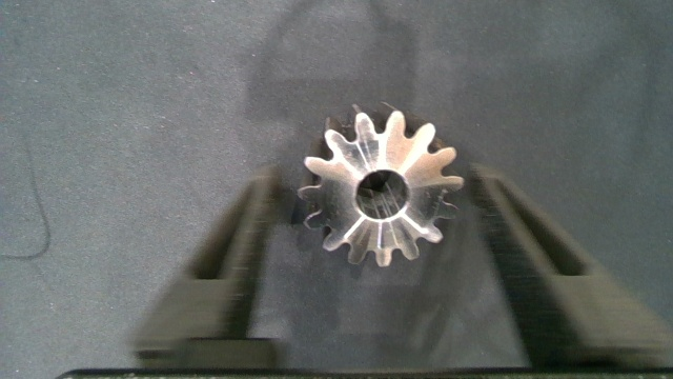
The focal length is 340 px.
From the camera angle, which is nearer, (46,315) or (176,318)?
(176,318)

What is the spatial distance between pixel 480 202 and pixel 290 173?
0.223 feet

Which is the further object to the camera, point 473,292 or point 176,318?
point 473,292

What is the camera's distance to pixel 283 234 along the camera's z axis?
139 millimetres

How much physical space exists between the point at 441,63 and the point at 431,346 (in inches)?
4.98

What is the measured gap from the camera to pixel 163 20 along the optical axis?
11.2 centimetres

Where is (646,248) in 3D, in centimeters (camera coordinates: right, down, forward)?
(13.3, 2.6, 14.8)

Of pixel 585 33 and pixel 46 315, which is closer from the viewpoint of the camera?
pixel 585 33

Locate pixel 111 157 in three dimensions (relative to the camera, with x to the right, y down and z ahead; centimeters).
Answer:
(-8.6, -1.2, 12.6)

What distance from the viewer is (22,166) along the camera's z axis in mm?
126

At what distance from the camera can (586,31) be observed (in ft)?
0.386

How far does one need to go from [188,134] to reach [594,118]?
152mm

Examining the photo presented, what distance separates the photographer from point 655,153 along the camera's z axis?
13.3 centimetres

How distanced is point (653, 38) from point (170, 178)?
181 millimetres

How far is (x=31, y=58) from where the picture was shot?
4.51 inches

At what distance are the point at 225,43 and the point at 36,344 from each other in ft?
0.521

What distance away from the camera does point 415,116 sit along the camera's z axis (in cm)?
12.5

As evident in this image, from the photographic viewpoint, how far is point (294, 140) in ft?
0.415

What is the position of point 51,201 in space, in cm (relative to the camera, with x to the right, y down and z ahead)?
(-11.3, 0.4, 13.1)

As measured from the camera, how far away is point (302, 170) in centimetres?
13.0

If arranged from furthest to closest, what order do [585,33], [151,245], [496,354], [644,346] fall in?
[496,354]
[151,245]
[585,33]
[644,346]

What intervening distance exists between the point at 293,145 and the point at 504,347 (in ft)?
0.455

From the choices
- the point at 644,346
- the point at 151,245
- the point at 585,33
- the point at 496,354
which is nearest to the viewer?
the point at 644,346
